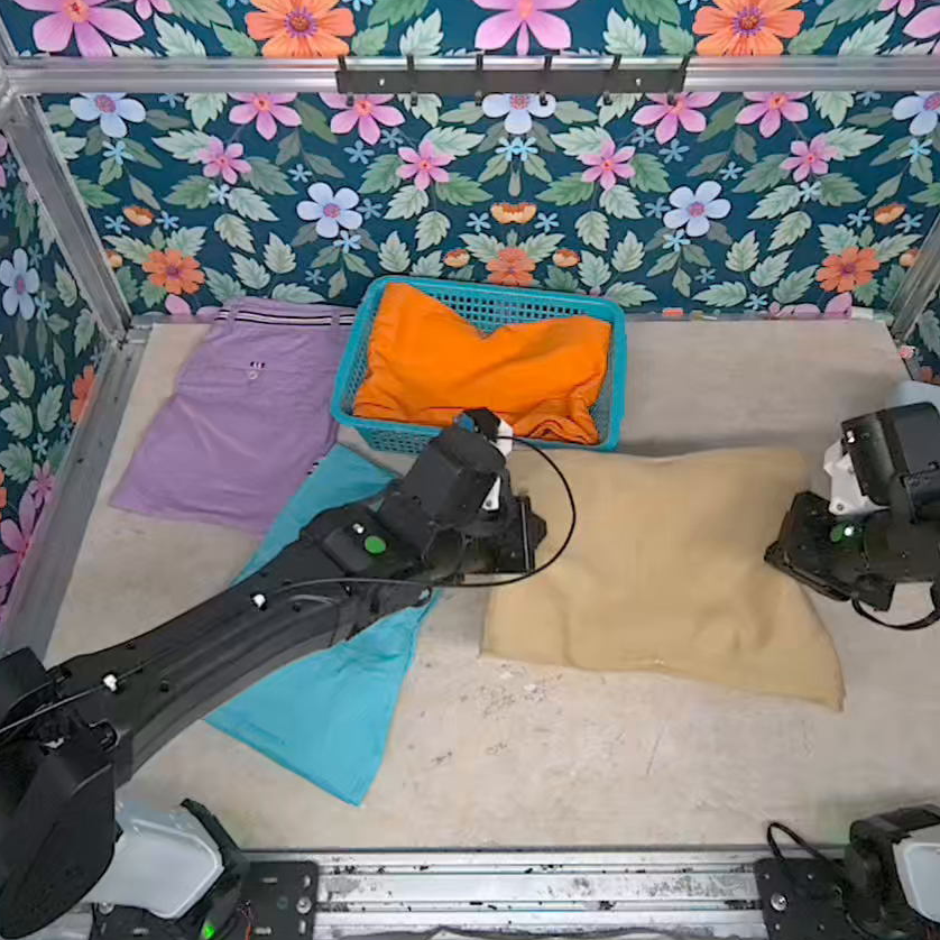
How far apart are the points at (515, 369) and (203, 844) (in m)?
0.666
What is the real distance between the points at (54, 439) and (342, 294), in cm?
44.4
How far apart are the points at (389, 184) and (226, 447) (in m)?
0.408
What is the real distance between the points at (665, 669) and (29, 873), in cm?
54.1
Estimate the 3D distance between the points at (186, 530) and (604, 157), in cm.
71.5
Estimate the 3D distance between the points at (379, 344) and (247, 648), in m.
0.626
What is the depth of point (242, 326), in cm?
119.3
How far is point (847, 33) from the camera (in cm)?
93.3
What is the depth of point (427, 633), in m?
0.923
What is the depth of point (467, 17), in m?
0.916
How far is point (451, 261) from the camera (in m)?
1.189
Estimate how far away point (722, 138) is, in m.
1.043
